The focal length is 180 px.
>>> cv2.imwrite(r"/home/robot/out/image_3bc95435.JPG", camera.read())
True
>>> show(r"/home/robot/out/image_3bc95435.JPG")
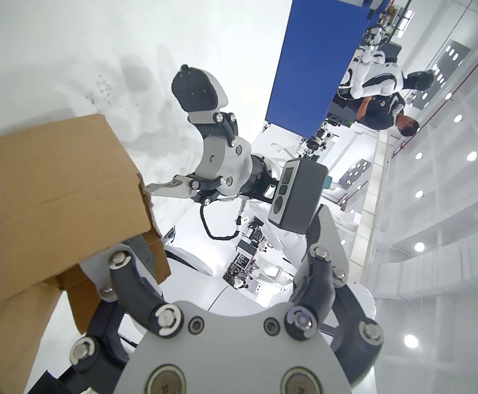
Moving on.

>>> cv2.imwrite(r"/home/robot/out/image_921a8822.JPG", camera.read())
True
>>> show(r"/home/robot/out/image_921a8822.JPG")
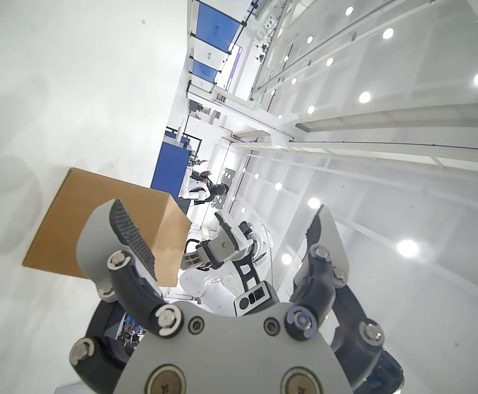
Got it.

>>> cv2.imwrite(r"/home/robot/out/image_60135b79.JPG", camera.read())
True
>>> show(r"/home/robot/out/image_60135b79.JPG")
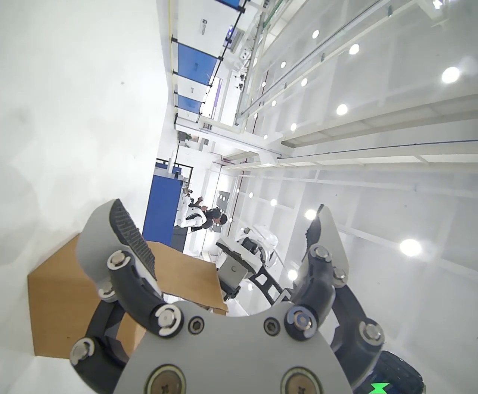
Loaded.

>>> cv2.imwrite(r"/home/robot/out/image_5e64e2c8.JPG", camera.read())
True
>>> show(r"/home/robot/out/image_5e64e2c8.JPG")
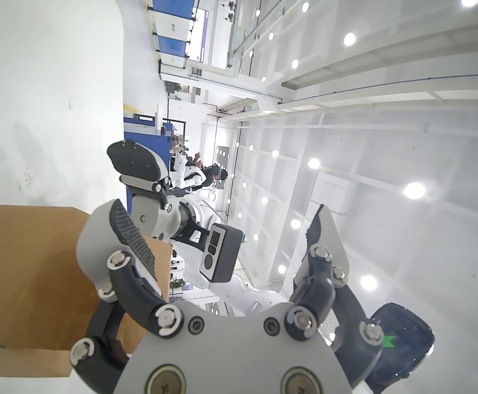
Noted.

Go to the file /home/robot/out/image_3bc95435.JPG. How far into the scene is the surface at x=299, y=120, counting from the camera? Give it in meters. From where the picture was taken, the surface at x=299, y=120 is about 1.01 metres away.
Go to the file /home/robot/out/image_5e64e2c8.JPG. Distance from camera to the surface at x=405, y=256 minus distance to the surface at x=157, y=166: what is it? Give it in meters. The surface at x=405, y=256 sits deeper in the scene than the surface at x=157, y=166, by 5.18 metres.
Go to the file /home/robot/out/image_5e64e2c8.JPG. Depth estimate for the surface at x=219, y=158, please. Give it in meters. The picture puts the surface at x=219, y=158 at a depth of 9.27 metres.
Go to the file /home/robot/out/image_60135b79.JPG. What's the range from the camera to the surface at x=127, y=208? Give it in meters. The surface at x=127, y=208 sits 0.37 metres from the camera.
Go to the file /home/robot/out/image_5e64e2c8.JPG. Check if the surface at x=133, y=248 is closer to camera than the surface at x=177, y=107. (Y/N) Y
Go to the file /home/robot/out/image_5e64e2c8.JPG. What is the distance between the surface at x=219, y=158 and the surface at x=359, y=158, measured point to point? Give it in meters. Between the surface at x=219, y=158 and the surface at x=359, y=158, the distance is 6.13 metres.
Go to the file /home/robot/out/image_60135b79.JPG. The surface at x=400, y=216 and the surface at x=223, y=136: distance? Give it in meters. A straight line from the surface at x=400, y=216 to the surface at x=223, y=136 would be 7.14 metres long.
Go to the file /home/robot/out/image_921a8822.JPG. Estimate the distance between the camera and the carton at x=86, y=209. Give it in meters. The distance between the camera and the carton at x=86, y=209 comes out to 0.14 metres.
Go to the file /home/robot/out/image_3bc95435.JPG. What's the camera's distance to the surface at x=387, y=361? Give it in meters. Measured from the camera, the surface at x=387, y=361 is 4.84 metres away.
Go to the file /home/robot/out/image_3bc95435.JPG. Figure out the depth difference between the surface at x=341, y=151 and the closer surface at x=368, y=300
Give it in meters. The additional distance from the camera to the surface at x=341, y=151, beyond the surface at x=368, y=300, is 7.60 metres.
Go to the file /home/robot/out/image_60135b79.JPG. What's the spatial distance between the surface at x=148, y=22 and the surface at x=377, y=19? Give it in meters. As the crow flies, the surface at x=148, y=22 to the surface at x=377, y=19 is 5.49 metres.
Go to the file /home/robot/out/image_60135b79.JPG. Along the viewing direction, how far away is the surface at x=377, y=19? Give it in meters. From the lens, the surface at x=377, y=19 is about 3.16 metres away.
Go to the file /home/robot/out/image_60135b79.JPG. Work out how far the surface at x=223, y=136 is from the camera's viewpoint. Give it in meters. The distance between the lens and the surface at x=223, y=136 is 7.72 metres.
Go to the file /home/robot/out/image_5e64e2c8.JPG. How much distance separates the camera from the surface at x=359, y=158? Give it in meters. The surface at x=359, y=158 sits 6.68 metres from the camera.
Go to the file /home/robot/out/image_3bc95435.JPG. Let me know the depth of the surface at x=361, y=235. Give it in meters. The surface at x=361, y=235 appears at a camera distance of 7.46 metres.
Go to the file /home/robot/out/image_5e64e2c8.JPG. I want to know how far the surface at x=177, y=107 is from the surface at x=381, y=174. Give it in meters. The real-world distance between the surface at x=177, y=107 and the surface at x=381, y=174 is approximately 8.84 metres.
